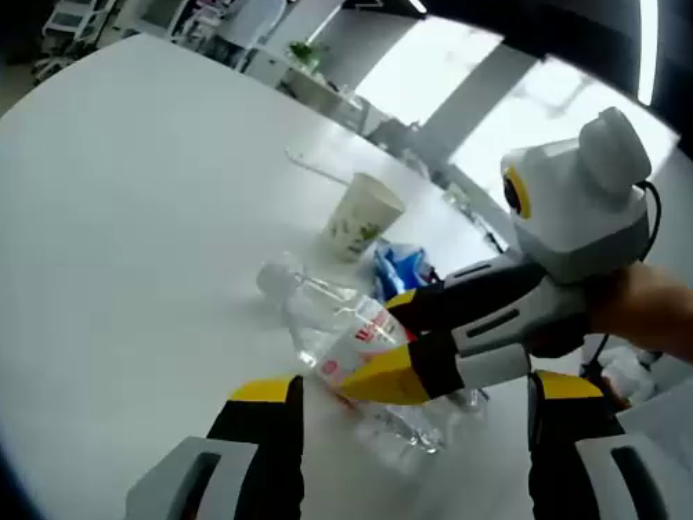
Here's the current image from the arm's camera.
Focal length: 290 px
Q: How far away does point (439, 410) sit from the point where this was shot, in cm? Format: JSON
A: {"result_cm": 21.2}
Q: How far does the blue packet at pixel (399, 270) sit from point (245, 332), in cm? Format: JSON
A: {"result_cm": 19.0}
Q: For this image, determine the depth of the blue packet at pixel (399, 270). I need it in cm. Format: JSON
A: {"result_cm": 31.7}
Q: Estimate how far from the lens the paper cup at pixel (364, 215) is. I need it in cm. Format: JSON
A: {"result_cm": 28.6}
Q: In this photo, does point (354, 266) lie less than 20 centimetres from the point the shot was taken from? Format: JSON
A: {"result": false}
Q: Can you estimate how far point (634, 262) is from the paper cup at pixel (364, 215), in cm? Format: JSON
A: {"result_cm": 23.4}
